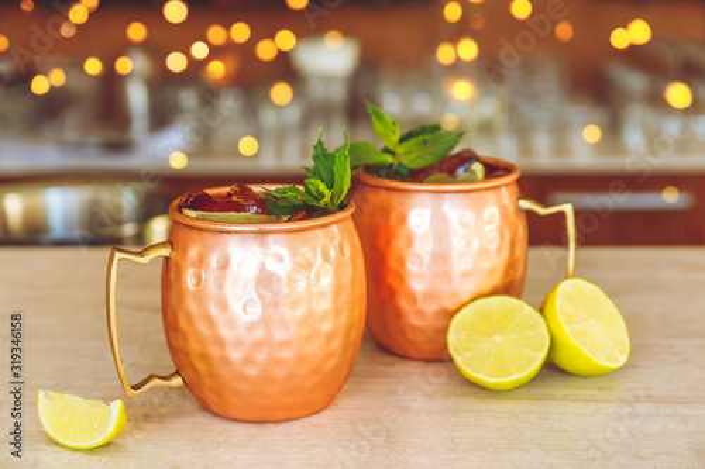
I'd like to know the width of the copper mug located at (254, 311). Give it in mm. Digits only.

116

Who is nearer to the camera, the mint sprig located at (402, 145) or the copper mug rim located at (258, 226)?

copper mug rim

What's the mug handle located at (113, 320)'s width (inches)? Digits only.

1.6

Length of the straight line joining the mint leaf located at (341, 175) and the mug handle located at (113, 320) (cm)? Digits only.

12.2

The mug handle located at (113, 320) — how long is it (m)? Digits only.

0.065

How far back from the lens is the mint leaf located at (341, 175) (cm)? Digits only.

55.5

